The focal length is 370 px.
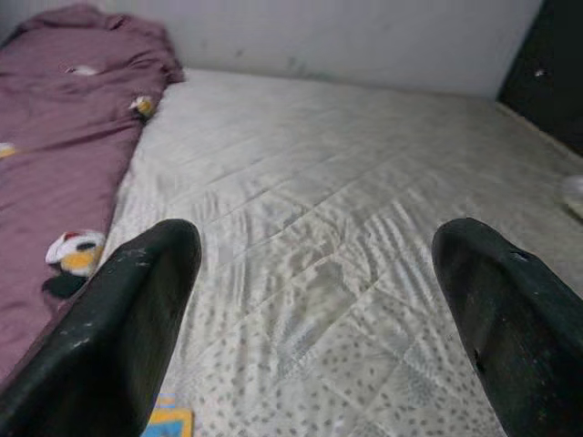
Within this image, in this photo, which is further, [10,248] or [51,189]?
[51,189]

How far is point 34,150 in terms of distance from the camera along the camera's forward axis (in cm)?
69.6

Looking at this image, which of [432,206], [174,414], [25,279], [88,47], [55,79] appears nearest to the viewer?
[174,414]

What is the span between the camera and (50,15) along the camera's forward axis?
42.35 inches

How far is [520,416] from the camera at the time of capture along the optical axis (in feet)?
0.216

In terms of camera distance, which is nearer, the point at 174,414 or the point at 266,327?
the point at 174,414

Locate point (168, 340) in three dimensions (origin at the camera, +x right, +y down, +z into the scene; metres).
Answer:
(-0.028, 0.028, 0.083)

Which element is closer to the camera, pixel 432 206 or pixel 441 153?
pixel 432 206

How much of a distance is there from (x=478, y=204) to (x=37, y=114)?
0.985m

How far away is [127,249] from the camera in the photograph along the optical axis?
0.250 ft

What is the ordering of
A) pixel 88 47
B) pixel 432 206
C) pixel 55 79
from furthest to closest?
pixel 88 47 > pixel 55 79 > pixel 432 206

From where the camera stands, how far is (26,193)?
1.968ft

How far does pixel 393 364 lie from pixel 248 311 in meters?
0.201

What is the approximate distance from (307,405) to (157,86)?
90.0cm

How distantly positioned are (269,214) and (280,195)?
0.067m

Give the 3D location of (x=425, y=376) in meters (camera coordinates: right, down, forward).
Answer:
(0.166, 0.200, 0.458)

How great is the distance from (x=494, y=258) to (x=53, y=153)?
2.641 feet

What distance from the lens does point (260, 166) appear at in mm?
805

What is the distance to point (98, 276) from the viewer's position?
6.9cm

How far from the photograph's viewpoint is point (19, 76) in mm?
881

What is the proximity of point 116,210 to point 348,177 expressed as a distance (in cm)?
47.0

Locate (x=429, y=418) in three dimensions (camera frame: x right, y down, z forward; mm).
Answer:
(156, 230, 417)

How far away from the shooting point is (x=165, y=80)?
1.058 metres
